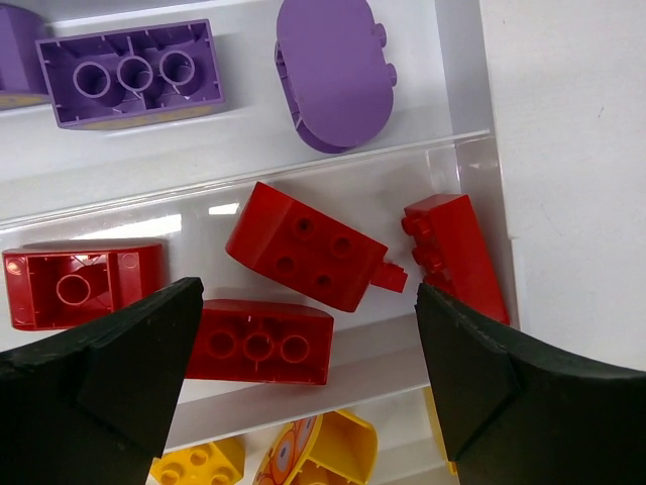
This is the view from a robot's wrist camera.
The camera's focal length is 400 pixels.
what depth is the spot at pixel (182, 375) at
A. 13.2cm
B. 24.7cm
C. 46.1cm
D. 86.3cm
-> A
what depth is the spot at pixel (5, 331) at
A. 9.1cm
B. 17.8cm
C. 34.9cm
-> B
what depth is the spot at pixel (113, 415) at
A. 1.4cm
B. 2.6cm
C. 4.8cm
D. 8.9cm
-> D
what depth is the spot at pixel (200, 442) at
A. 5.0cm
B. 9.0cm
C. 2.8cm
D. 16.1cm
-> D
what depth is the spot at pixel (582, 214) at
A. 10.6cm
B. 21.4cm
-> B
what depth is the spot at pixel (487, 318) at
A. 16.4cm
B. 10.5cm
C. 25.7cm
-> B
